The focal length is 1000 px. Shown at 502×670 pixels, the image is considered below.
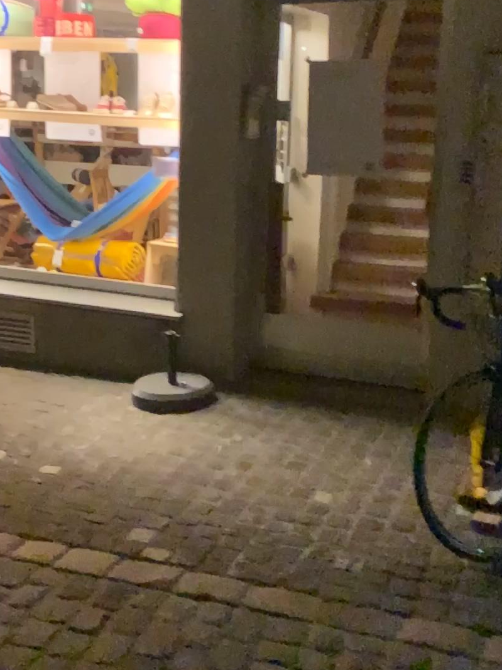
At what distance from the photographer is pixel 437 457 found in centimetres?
435

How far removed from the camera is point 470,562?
356 cm

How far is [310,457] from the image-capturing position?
14.6ft

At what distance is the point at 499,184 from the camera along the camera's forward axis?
452 cm

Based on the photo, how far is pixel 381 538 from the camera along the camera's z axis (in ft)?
12.2

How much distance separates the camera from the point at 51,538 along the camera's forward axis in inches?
147

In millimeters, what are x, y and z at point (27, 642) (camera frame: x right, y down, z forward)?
(-671, 919, 3061)

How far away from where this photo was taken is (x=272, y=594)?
336 centimetres

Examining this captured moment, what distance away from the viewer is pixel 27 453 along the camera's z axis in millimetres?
4505

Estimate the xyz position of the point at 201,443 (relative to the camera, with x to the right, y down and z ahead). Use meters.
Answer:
(-0.22, 0.49, 4.60)

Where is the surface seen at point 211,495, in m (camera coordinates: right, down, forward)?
(-0.16, 0.65, 4.08)

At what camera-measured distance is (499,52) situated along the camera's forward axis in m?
4.43
